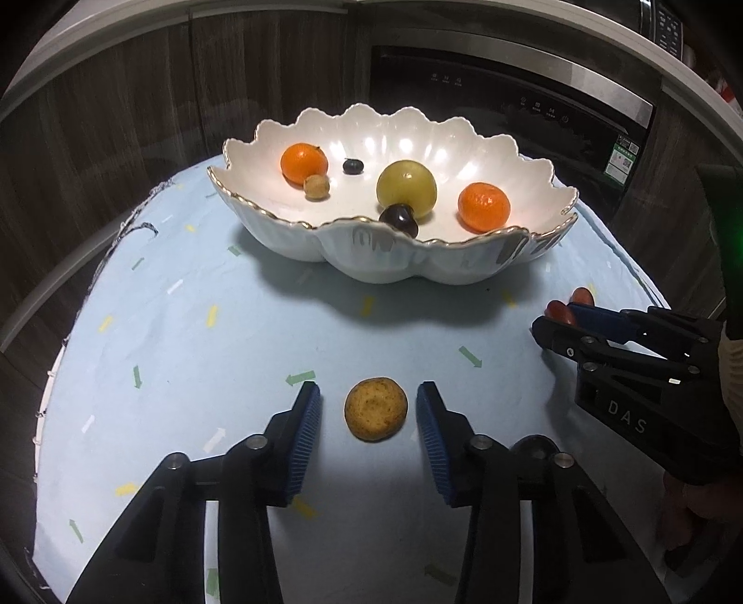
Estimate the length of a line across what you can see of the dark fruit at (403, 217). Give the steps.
True size ≈ 2.4 cm
Edge pixels: (385, 208), (417, 225)
Apparent size = sqrt((417 - 385)^2 + (225 - 208)^2) = 36 px
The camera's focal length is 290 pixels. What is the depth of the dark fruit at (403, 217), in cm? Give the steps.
Distance = focal length * true size / apparent size = 290 * 2.4 / 36 = 19.3 cm
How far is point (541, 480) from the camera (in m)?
0.06
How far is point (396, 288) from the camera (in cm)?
17.8
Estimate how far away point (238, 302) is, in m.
0.17
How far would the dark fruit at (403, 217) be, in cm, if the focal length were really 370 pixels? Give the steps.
Distance = focal length * true size / apparent size = 370 * 2.4 / 36 = 24.7 cm
